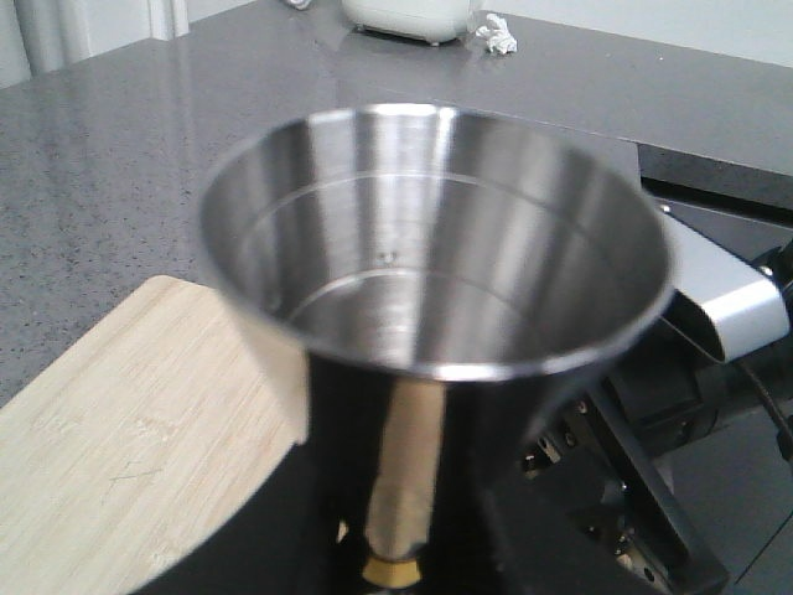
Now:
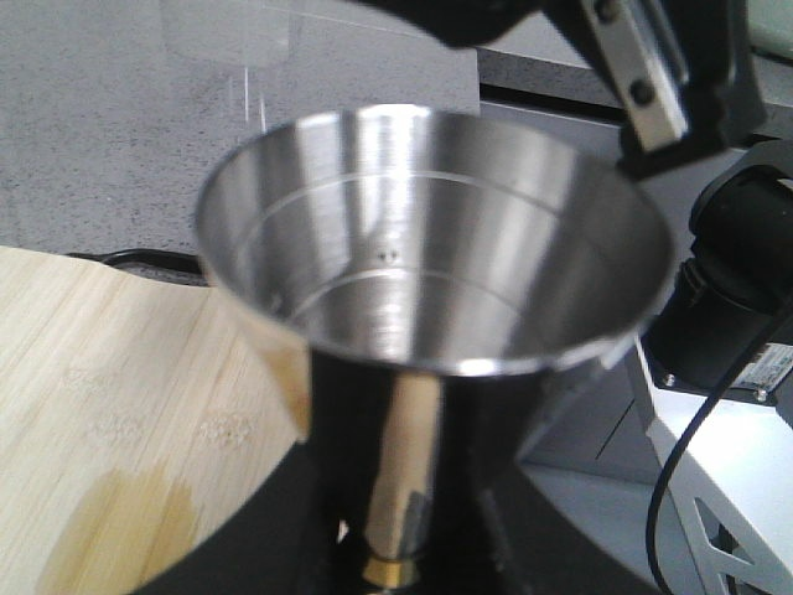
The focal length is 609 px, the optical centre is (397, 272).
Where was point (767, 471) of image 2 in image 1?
out of view
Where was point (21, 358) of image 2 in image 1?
[257, 393]
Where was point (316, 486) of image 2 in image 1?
on the gripper
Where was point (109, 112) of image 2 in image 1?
hidden
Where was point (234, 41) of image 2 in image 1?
hidden
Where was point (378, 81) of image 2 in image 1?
hidden
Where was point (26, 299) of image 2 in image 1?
hidden
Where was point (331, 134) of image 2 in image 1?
moved
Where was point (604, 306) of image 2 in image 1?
on the gripper
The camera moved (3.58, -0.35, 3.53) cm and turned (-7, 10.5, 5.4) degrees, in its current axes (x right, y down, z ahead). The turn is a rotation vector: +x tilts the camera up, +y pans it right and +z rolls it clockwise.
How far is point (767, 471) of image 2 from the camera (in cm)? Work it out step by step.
Same point in image 1: out of view, so can't triangulate
Depth: about 44.5 cm
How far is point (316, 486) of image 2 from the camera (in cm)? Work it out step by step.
Same point in image 1: it moves with the camera, so can't triangulate
Depth: about 8.0 cm
